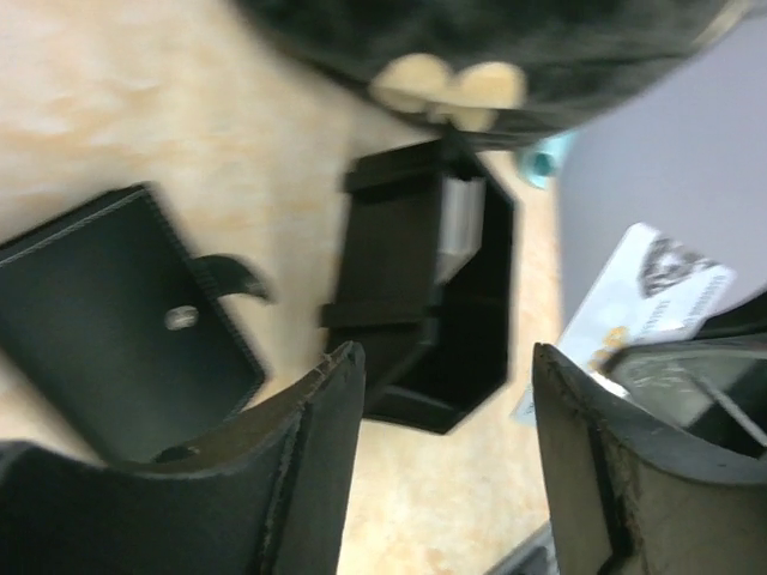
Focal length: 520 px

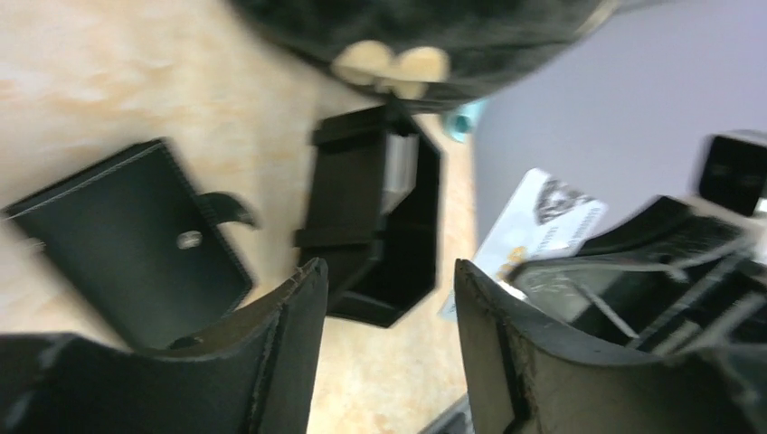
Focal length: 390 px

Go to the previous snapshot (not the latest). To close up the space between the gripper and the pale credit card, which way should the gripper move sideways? right
